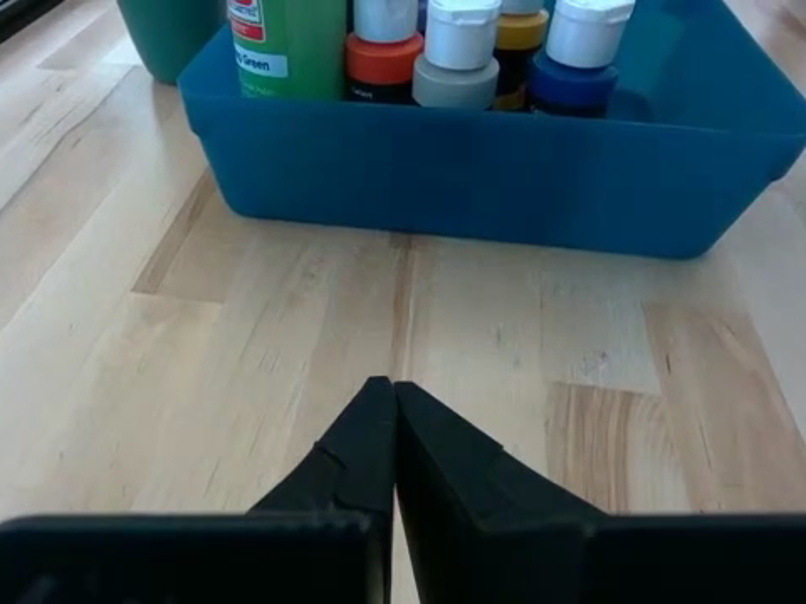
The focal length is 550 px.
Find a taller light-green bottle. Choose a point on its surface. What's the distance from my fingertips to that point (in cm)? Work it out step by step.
Where the fingertips would meet: pixel (392, 401), depth ≈ 11.0 cm
Taller light-green bottle: pixel (287, 42), depth ≈ 21.2 cm
Forward = object depth - fingertip depth = 21.2 - 11.0 = 10.2 cm
Right of the fingertips ≈ -3.1 cm
Down from the fingertips ≈ -12.2 cm
Total distance = √(forward² + right² + down²) = √(10.2² + (-3.1)² + (-12.2)²) = 16.2 cm
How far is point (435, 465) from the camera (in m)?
0.072
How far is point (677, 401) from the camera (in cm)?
19.8
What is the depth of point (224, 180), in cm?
25.7
